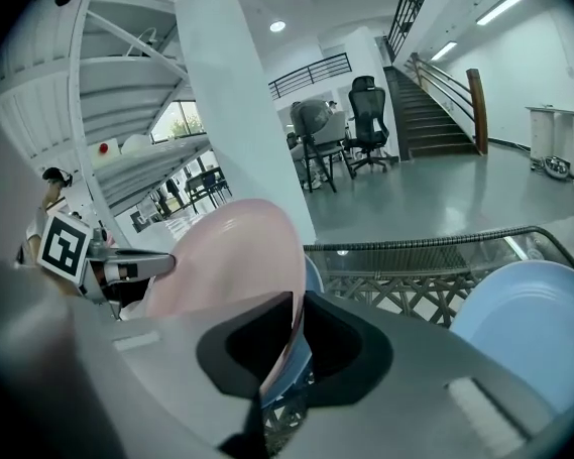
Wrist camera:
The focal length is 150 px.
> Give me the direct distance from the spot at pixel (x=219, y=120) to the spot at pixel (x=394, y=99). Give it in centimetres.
222.3 cm.
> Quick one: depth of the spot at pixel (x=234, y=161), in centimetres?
54.1 cm.
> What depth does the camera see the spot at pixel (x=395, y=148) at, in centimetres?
163.4 cm.
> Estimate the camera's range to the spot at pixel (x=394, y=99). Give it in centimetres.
126.8 cm.
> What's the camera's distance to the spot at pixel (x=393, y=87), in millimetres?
1181 mm.
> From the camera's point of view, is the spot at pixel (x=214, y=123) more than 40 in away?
No.
